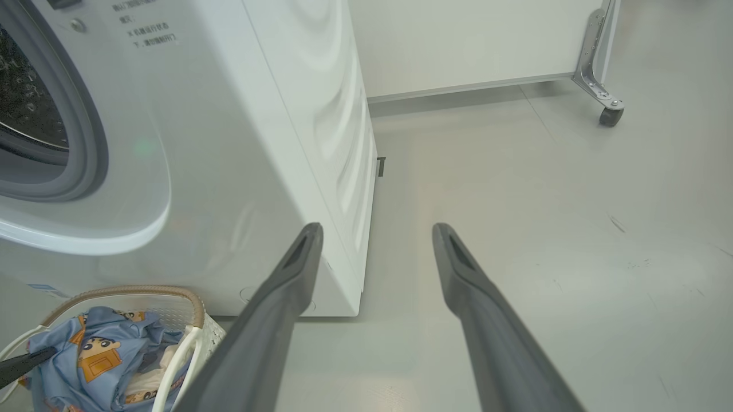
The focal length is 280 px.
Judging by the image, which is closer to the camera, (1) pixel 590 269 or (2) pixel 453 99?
(1) pixel 590 269

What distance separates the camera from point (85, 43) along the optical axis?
6.88 inches

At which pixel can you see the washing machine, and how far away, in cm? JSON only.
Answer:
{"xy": [228, 142], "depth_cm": 20.4}

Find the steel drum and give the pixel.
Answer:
[22, 86]

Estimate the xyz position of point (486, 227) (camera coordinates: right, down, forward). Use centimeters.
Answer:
(24.0, 4.4, 54.6)

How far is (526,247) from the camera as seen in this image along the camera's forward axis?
50.0 cm

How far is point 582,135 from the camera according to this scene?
2.255 ft

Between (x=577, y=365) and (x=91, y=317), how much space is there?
65.0 cm

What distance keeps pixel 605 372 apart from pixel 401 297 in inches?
11.41

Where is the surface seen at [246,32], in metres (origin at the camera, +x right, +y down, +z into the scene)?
(-0.078, -0.114, 0.181)

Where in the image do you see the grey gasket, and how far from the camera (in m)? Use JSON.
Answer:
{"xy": [86, 142], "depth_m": 0.235}

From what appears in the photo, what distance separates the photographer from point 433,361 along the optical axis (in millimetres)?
396

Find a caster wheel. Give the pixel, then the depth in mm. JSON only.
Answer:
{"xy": [609, 114], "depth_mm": 670}

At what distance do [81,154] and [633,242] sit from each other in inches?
30.34

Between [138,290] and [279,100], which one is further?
[138,290]

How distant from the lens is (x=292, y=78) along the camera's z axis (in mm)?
249

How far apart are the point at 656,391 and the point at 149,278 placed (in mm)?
682

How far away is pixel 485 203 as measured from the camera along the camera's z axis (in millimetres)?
589

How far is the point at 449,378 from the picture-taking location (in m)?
0.377

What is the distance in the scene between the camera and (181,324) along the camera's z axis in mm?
452

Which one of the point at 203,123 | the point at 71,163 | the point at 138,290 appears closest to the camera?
the point at 203,123
